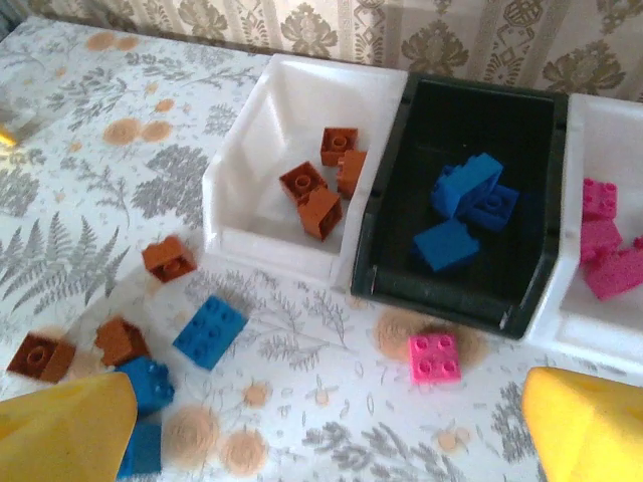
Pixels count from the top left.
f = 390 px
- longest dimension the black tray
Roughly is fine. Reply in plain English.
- Roughly 18 centimeters at its longest.
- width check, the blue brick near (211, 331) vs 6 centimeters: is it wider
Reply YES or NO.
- NO
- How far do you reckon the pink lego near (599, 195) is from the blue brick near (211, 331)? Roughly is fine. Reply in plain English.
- roughly 32 centimeters
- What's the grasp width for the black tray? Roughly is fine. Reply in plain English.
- Roughly 12 centimeters.
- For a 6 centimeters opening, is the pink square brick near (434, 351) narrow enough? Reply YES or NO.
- YES
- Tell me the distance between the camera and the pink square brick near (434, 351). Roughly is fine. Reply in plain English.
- It's about 27 centimeters away.
